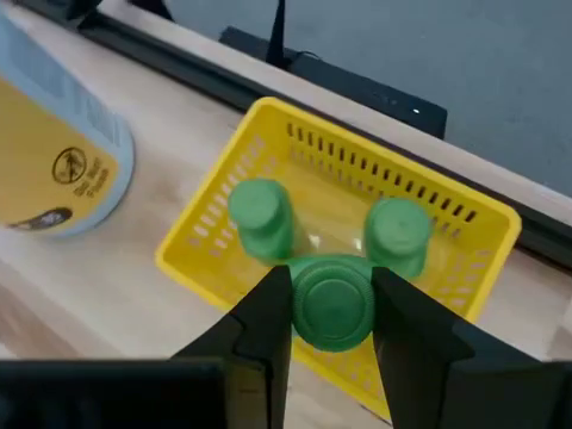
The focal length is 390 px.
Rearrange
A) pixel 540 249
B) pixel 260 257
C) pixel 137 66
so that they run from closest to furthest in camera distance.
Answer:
pixel 260 257, pixel 540 249, pixel 137 66

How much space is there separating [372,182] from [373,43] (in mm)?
1176

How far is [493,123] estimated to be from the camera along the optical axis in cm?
111.2

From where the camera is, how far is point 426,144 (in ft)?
0.832

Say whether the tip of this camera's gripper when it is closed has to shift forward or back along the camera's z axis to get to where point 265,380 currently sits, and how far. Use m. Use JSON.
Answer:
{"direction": "back", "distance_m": 0.050}

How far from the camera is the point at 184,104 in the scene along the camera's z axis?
299 millimetres

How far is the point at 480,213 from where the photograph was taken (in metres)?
0.192

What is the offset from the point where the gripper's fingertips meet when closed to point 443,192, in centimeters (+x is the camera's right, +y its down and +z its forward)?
(6.8, -3.0, 8.8)

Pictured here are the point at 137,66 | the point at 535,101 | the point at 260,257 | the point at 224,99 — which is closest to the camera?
the point at 260,257

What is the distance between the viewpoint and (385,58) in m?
1.225

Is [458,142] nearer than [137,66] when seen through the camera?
No

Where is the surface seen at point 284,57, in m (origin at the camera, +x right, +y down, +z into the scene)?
(-0.003, -0.276, 0.681)

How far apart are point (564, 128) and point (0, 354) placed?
1.324m

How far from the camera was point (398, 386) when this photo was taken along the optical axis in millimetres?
79

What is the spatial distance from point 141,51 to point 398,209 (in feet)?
0.839

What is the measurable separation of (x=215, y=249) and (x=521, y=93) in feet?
3.981

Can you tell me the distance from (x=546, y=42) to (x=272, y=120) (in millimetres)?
1312

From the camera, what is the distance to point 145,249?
27.0cm

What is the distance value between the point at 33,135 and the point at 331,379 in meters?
0.193

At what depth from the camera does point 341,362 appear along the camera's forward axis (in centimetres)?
18.9

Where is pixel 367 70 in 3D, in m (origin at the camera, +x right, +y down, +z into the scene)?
(0.260, -0.456, 1.224)

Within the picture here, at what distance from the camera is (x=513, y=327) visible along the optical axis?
0.216 meters

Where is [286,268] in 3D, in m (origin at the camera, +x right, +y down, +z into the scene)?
(0.000, 0.014, 0.103)

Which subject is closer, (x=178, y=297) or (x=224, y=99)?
(x=178, y=297)

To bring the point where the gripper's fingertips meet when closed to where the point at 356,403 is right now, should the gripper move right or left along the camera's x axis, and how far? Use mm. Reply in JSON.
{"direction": "right", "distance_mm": 28}

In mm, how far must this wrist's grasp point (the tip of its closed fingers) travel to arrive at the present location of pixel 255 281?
143

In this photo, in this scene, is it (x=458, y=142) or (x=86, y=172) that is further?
(x=458, y=142)
